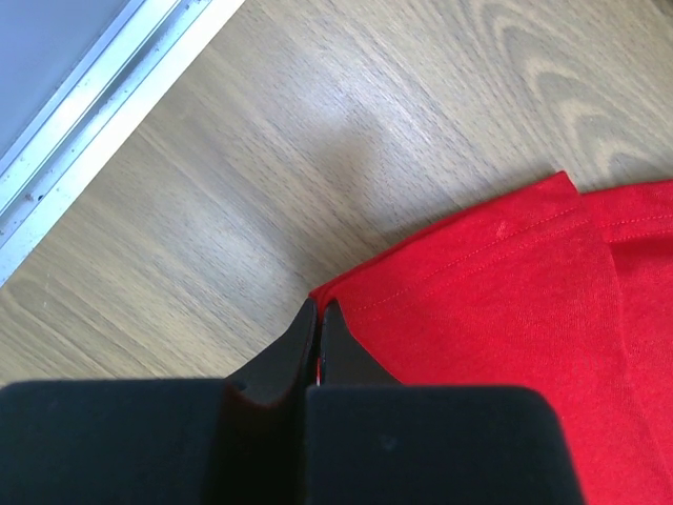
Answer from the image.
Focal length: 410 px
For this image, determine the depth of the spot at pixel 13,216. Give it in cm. Roughly 18.9 cm.
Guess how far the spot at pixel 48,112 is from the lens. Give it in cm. Roughly 18.3 cm.
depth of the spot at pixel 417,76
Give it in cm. Roughly 15.8 cm.
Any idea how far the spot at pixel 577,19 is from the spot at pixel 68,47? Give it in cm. Roughly 20.4 cm.
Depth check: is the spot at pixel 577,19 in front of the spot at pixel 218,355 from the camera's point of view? Yes.
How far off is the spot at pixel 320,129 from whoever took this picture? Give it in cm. Roughly 16.2 cm.
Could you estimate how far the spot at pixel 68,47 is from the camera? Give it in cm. Roughly 17.1 cm.
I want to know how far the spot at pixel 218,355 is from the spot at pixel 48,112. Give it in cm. Roughly 13.3 cm.
